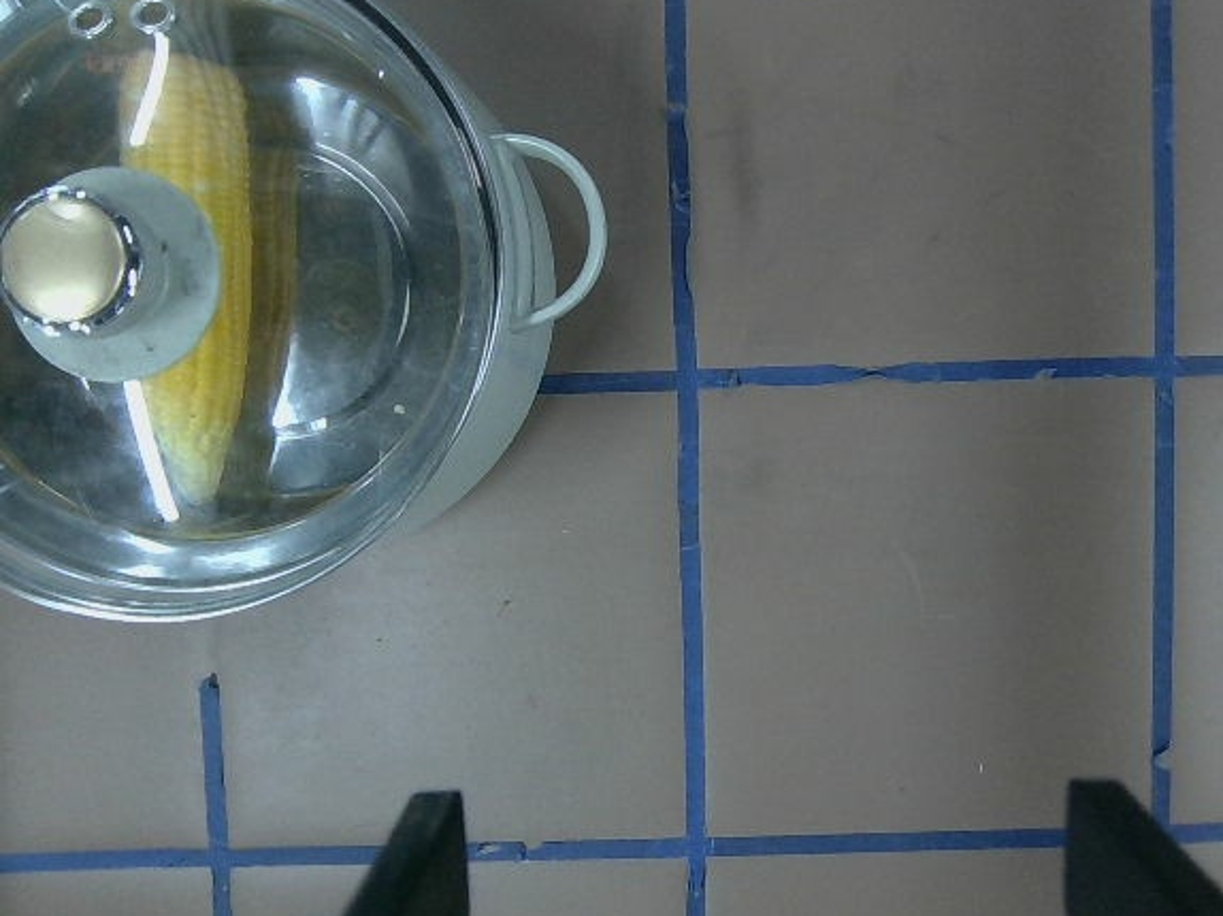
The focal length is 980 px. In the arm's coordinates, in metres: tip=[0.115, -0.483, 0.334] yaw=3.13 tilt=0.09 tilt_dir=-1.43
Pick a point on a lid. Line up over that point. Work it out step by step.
Lid: pixel (344, 363)
Spot straight below the gripper: (723, 565)
Offset right in the picture ~ -0.168 m
Offset up in the picture ~ 0.098 m
Picture right, in the arm's axes = (cos(yaw), sin(yaw)) = (cos(3.13), sin(3.13)) = (-1.000, 0.012)
Picture up, in the arm's axes = (-sin(yaw), cos(yaw)) = (-0.012, -1.000)
Move = offset right * picture right + offset up * picture up = -0.168 * (-1.000, 0.012) + 0.098 * (-0.012, -1.000) = (0.167, -0.100) m
New position = tip + move = (0.115, -0.483) + (0.167, -0.100) = (0.282, -0.583) m
Length of the move = sqrt(0.167**2 + (-0.100)**2) = 0.195 m
Lined up already (within 0.02 m)? 0.195 >= 0.02, so no
